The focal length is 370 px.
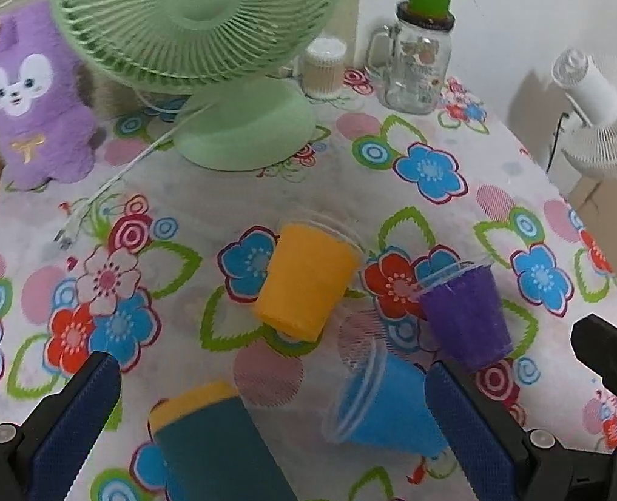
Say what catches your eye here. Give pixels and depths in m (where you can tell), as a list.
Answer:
- white floor fan (608, 117)
- purple plush toy (33, 99): 0.297 m
- dark teal cup (227, 469): 0.196 m
- green desk fan (206, 8): 0.202 m
- purple cup (465, 314): 0.254 m
- small jar (324, 67): 0.433 m

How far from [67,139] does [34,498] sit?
1.336 ft

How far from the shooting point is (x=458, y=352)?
25.8 centimetres

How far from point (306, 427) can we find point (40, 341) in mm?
257

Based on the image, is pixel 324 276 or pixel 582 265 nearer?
pixel 324 276

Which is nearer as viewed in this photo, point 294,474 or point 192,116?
point 294,474

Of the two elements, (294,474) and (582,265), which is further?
(582,265)

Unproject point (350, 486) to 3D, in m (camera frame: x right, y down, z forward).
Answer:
(0.036, 0.175, 0.237)

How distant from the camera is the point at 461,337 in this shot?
25.6 centimetres

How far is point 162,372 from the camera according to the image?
0.277 m

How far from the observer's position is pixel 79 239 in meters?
0.342

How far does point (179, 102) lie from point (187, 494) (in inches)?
18.43

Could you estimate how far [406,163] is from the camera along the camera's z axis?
415 millimetres

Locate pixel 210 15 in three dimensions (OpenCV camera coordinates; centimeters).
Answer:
(-6.2, -15.9, 20.9)

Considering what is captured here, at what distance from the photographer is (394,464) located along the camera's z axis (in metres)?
0.246

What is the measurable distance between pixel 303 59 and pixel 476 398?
0.460 metres

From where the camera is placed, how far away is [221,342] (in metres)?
0.294

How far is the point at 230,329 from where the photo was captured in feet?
0.988
